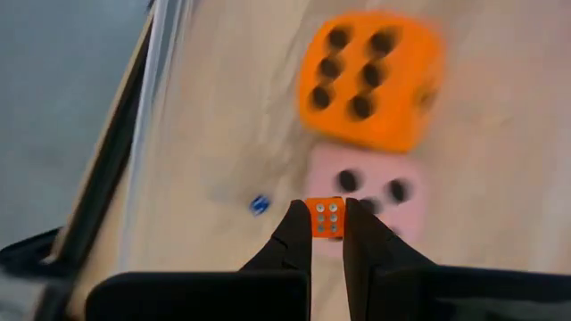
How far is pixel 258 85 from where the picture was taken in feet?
0.899

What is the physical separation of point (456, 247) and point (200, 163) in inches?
10.24

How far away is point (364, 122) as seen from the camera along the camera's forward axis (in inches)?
7.39

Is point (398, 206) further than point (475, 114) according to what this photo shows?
No

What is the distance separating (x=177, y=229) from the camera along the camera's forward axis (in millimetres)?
287

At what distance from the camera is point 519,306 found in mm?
36

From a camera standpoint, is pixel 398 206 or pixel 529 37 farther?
pixel 529 37

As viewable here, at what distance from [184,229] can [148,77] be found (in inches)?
6.00

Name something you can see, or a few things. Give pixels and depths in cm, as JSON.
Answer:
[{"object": "pale pink die", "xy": [366, 193], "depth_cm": 19.4}, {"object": "tiny orange die", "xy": [325, 217], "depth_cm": 9.4}]

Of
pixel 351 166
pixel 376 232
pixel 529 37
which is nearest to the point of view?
pixel 376 232

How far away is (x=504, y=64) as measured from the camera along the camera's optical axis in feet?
0.860

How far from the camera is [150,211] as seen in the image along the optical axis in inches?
11.31

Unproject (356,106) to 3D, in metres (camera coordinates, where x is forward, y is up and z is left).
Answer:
(0.189, 0.037, -0.045)

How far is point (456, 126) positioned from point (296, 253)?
0.853ft

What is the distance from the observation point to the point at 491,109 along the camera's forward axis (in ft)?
0.870

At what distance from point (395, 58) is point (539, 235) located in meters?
0.235

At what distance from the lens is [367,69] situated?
188 mm

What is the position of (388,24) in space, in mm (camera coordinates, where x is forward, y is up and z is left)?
(186, 90, -65)
